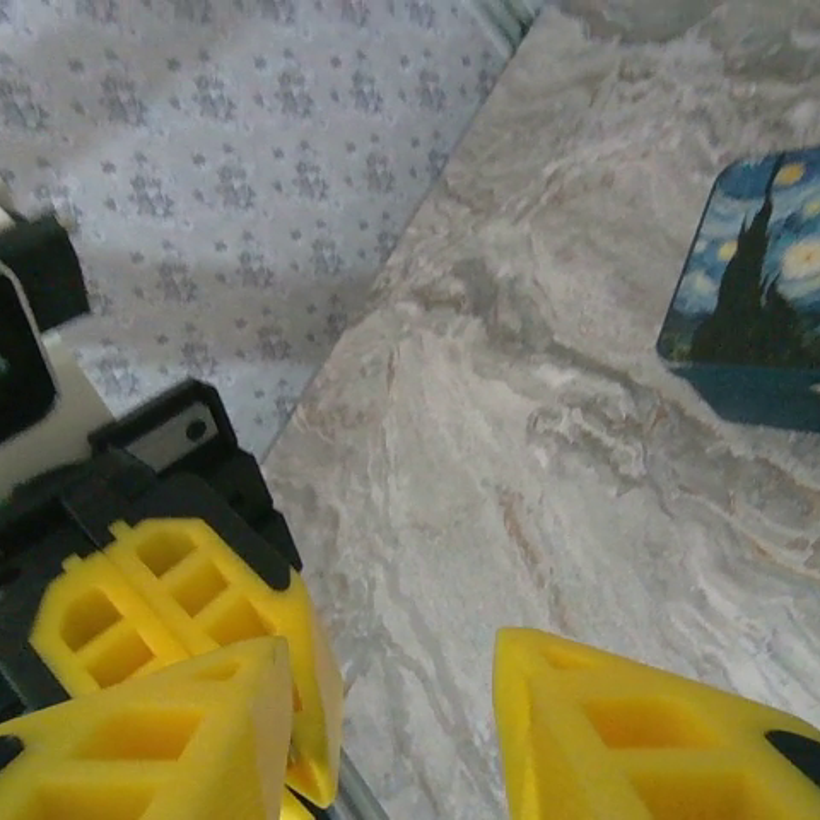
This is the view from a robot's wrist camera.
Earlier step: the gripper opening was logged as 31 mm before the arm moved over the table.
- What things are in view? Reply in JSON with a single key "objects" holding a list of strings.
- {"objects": ["yellow gripper fingers", "black gripper parts", "flat item with a painted night sky picture", "stone-patterned surface", "floral-patterned fabric"]}
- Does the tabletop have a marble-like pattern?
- Yes, the tabletop has a swirled, marble-like pattern.
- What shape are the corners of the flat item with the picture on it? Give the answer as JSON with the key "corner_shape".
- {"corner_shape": "rounded"}
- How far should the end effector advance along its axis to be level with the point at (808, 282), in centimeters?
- Around 23.2cm to go.
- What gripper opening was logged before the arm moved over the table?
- The logged gripper opening was 31 mm.
